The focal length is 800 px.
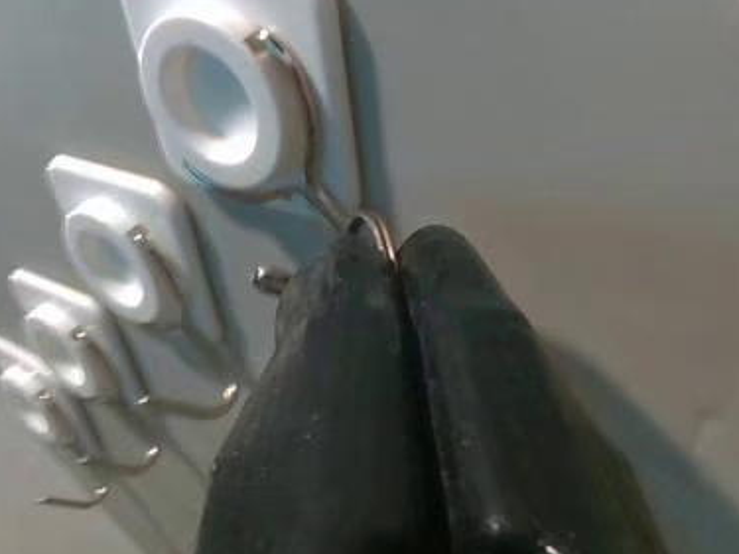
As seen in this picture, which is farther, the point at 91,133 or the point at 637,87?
the point at 91,133

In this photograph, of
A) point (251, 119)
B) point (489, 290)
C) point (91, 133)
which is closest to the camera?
point (489, 290)

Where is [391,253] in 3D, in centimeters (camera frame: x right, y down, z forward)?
(0.2, -0.3, 9.0)

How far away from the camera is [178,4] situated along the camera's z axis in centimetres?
12.5

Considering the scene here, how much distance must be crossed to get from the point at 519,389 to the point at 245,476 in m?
0.023

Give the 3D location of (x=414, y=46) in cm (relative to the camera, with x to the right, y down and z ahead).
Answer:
(0.6, -3.2, 10.8)

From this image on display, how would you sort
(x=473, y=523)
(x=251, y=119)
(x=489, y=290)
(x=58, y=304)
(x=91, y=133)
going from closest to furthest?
(x=473, y=523) < (x=489, y=290) < (x=251, y=119) < (x=91, y=133) < (x=58, y=304)

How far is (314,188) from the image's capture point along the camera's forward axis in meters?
0.131

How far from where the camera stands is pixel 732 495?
120 millimetres

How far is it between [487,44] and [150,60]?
0.197 feet

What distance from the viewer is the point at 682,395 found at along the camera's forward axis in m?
0.114

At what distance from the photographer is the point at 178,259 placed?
172 mm

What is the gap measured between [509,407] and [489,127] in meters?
0.053

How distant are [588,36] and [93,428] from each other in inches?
9.20

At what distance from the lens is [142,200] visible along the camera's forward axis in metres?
0.166

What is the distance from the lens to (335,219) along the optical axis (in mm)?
134

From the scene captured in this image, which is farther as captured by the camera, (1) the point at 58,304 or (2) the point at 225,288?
(1) the point at 58,304

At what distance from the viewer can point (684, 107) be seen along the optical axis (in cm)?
9.2

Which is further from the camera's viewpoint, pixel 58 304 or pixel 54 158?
pixel 58 304

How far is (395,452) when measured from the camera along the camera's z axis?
6.3cm

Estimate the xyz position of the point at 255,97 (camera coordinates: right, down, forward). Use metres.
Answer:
(-0.017, -0.028, 0.119)

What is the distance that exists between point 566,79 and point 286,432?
5.9cm
